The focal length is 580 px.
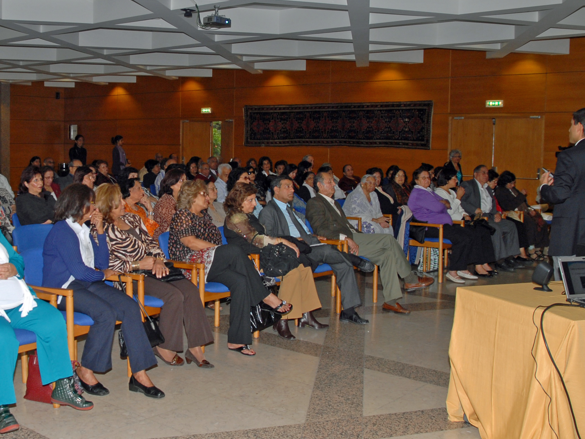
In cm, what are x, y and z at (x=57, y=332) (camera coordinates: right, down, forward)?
(-121, 58, 295)

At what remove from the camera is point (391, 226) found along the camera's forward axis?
7.00m

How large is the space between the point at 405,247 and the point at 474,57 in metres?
5.40

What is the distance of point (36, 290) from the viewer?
10.5ft

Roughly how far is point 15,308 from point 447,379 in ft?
8.26

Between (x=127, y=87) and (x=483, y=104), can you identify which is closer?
(x=483, y=104)

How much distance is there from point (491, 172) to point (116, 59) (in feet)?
23.6

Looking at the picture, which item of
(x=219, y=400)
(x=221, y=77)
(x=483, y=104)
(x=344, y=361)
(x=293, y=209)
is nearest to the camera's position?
(x=219, y=400)

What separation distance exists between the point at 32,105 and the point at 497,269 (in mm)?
14037

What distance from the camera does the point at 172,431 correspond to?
111 inches

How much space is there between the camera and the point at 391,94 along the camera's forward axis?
1129 cm

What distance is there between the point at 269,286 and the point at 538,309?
7.69 feet

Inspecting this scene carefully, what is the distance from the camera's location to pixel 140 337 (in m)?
3.26

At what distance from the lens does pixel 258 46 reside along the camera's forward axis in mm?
10270

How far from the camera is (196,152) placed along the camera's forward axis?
46.4ft

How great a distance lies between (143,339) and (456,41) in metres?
7.44

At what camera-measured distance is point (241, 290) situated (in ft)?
12.9

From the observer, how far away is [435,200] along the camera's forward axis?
6481 millimetres

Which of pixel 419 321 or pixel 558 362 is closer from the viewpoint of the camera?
pixel 558 362

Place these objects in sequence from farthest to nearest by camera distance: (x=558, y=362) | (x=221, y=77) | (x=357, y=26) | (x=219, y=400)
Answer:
(x=221, y=77) → (x=357, y=26) → (x=219, y=400) → (x=558, y=362)

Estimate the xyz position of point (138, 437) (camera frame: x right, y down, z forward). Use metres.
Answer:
(-0.73, 1.04, 2.75)

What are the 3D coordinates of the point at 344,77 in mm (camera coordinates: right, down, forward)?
(1053, -2912, 11850)
